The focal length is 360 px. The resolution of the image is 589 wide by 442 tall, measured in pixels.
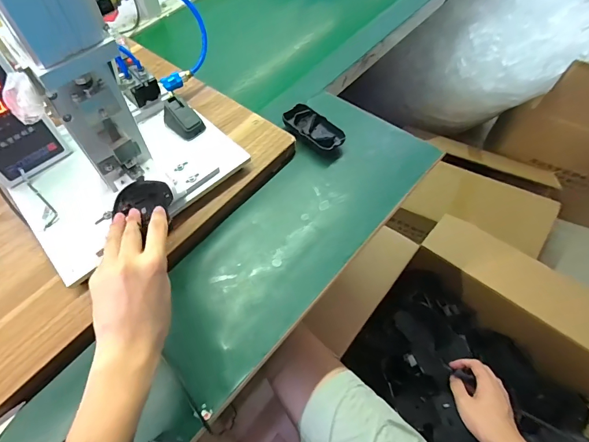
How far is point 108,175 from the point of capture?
1.524ft

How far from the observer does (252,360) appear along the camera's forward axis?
443 mm

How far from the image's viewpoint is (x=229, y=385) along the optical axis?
1.404 feet

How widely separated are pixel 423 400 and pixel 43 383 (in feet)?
2.405

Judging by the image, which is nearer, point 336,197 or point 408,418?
point 336,197

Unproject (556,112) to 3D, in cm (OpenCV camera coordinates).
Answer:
(83.3, -35.0, 126.4)

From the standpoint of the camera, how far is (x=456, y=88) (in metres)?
1.180

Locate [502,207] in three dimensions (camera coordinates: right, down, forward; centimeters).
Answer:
(63.5, -4.1, 119.7)

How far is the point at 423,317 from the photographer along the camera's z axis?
0.924m

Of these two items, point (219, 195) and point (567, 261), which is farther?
point (567, 261)

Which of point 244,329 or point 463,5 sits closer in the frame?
point 244,329

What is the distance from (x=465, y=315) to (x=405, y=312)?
14.0 centimetres

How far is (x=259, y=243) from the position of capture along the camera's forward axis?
52.6 cm

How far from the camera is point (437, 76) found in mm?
1204

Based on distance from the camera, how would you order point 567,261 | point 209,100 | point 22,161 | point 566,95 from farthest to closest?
point 567,261 > point 566,95 > point 209,100 > point 22,161

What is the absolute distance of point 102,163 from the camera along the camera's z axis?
436 mm

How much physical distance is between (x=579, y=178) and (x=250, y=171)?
1.279m

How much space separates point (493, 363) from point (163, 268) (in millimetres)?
871

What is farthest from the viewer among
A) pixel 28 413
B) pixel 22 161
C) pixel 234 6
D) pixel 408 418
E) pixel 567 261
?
pixel 567 261

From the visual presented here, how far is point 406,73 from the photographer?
1.292 metres

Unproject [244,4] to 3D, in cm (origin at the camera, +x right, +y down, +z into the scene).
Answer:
(-15.4, -65.0, 107.8)

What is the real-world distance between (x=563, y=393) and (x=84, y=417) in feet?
3.372
